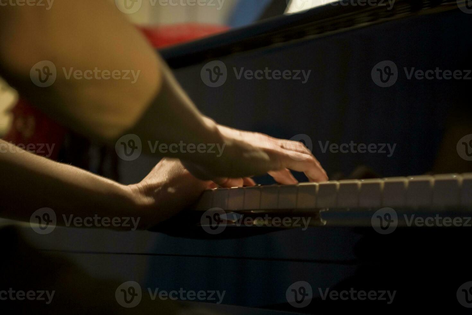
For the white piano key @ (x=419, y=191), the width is 2.2 cm.
